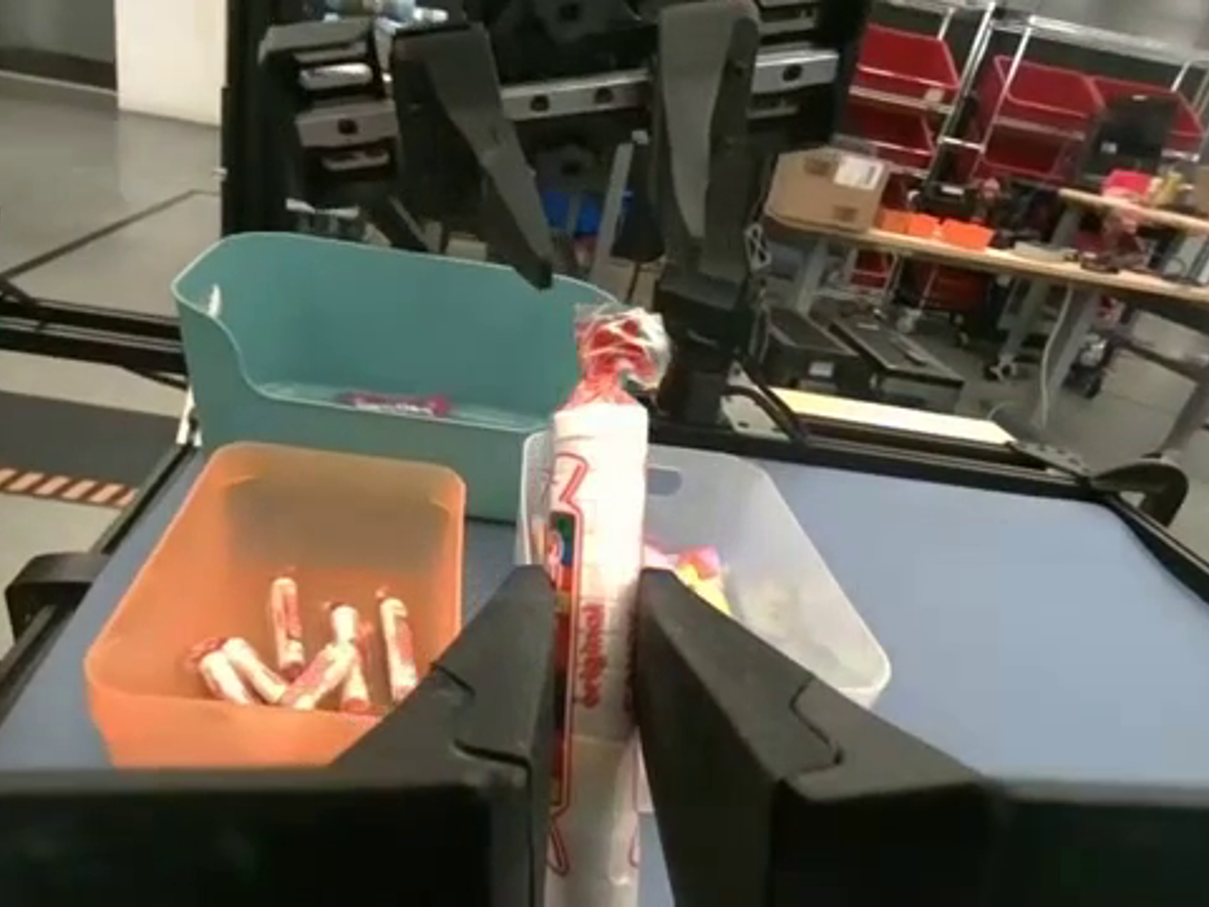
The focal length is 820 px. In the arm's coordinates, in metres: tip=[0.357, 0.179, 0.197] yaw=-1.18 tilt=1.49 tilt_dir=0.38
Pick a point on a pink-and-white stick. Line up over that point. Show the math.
Pink-and-white stick: at (593, 527)
Going straight down, the gripper lands at: (600, 595)
Gap right in the image: about -0.003 m
Gap up in the image: about -0.003 m
Image right, in the arm's axes = (cos(yaw), sin(yaw)) = (cos(-1.18), sin(-1.18)) = (0.381, -0.925)
Image up, in the arm's axes = (-sin(yaw), cos(yaw)) = (0.925, 0.381)
Move = gap right * image right + gap up * image up = -0.003 * (0.381, -0.925) + (-0.003) * (0.925, 0.381) = (-0.004, 0.002) m
New position = tip + move = (0.357, 0.179) + (-0.004, 0.002) = (0.353, 0.181) m
Length of the move = sqrt((-0.004)^2 + 0.002^2) = 0.004 m
Already lined up (within 0.02 m)? 0.004 < 0.02, so yes
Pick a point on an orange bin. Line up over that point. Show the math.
Orange bin: at (278, 593)
Going straight down, the gripper lands at: (600, 595)
Gap right in the image: about -0.115 m
Gap up in the image: about 0.246 m
Image right, in the arm's axes = (cos(yaw), sin(yaw)) = (cos(-1.18), sin(-1.18)) = (0.381, -0.925)
Image up, in the arm's axes = (-sin(yaw), cos(yaw)) = (0.925, 0.381)
Move = gap right * image right + gap up * image up = -0.115 * (0.381, -0.925) + 0.246 * (0.925, 0.381) = (0.184, 0.200) m
New position = tip + move = (0.357, 0.179) + (0.184, 0.200) = (0.541, 0.379) m
Length of the move = sqrt(0.184^2 + 0.200^2) = 0.272 m
Already lined up (within 0.02 m)? 0.272 >= 0.02, so no
